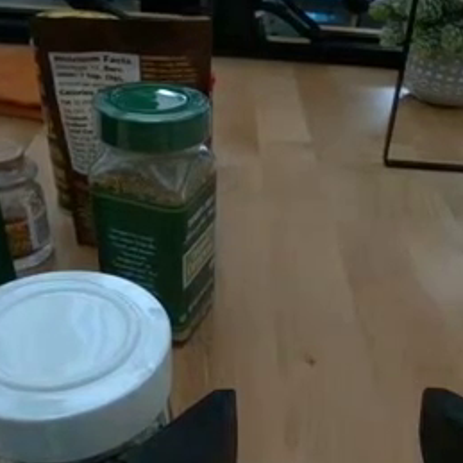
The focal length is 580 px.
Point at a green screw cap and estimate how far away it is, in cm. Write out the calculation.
Location: (152, 113)
Endpoints: (99, 117), (210, 117)
Size in the image = 210 - 99 = 111 px
True size ≈ 4.2 cm
Distance from the camera = focal length * true size / size in the image = 580 * 4.2 / 111 = 21.9 cm
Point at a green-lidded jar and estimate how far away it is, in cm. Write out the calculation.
Location: (152, 168)
Endpoints: (93, 211), (215, 211)
Size in the image = 215 - 93 = 122 px
True size ≈ 5.1 cm
Distance from the camera = focal length * true size / size in the image = 580 * 5.1 / 122 = 24.2 cm
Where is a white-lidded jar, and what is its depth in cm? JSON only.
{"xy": [52, 363], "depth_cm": 11.0}
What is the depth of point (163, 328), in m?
0.122
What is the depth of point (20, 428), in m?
0.102
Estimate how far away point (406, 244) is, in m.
0.366
